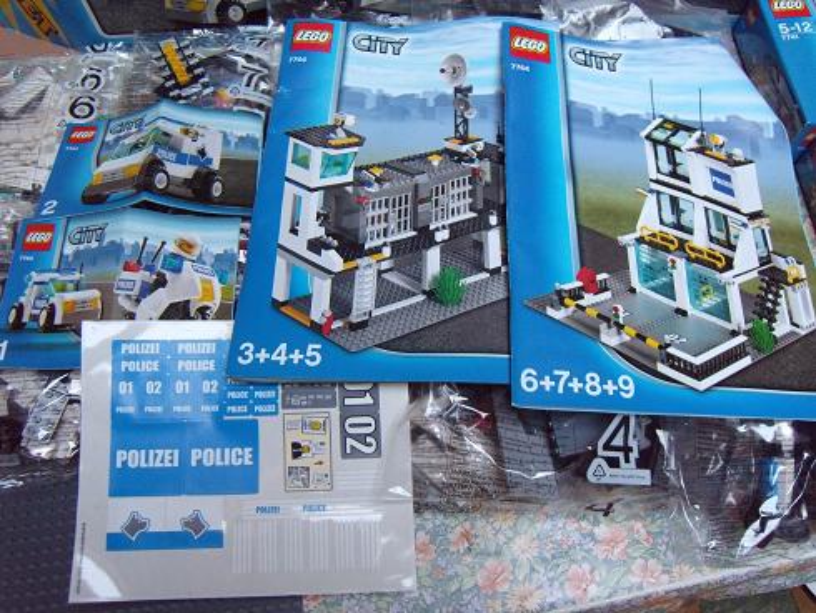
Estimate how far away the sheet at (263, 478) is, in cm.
41.2
